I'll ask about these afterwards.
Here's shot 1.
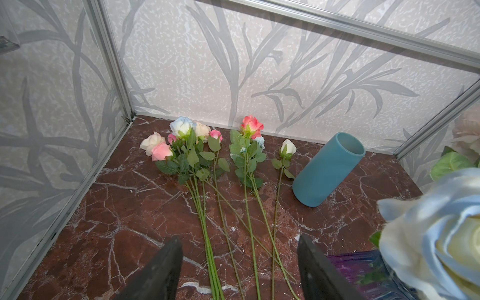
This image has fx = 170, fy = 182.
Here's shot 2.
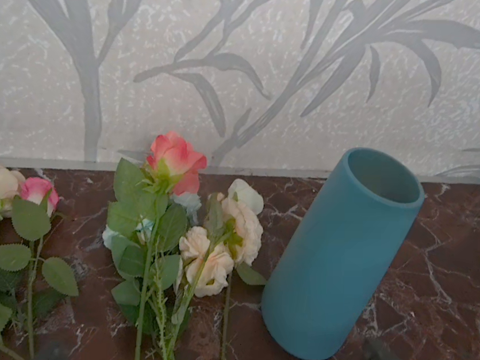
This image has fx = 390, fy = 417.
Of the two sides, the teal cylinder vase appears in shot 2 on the right.
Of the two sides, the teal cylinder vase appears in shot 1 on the right.
